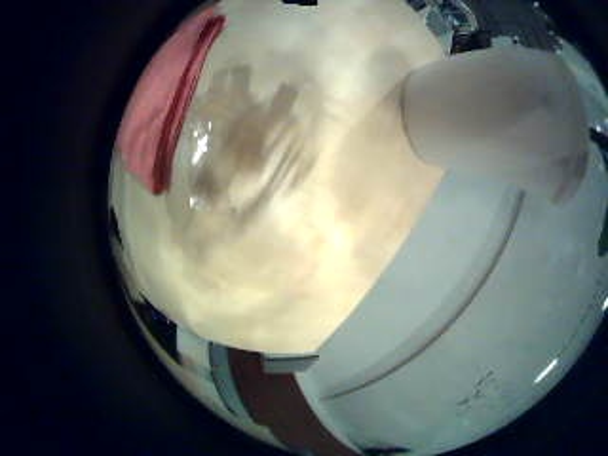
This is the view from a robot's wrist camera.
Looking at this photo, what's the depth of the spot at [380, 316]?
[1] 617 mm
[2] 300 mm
1
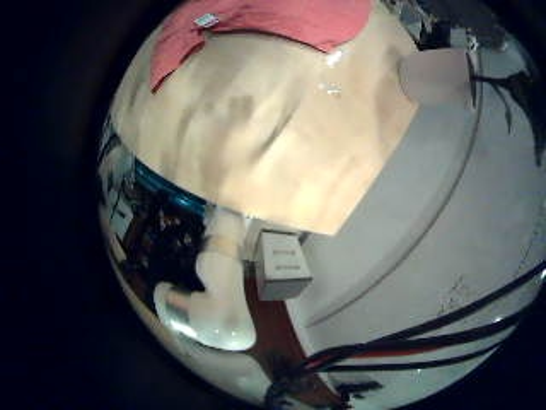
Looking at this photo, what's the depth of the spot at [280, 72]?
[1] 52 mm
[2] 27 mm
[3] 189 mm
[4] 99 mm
3
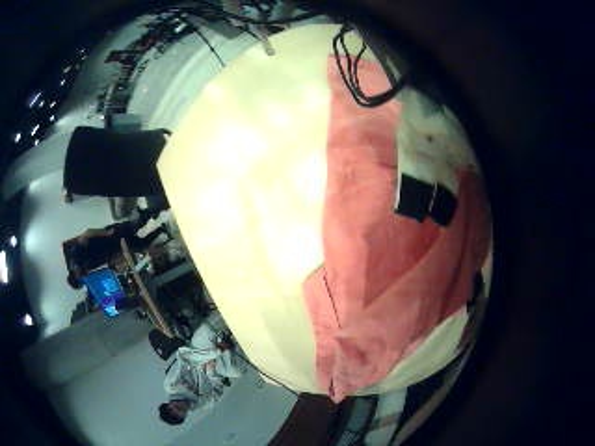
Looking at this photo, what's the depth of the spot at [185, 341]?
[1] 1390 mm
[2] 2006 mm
1
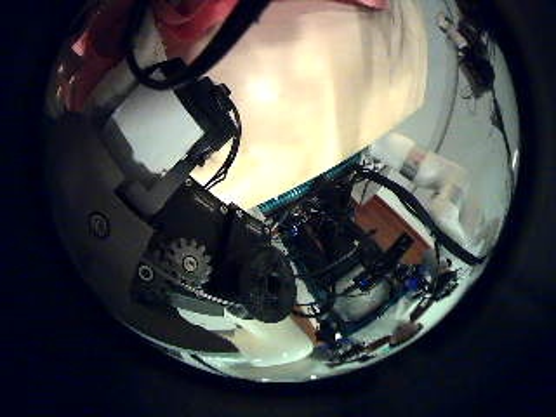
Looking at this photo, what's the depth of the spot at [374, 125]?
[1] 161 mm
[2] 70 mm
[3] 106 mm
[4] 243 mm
4
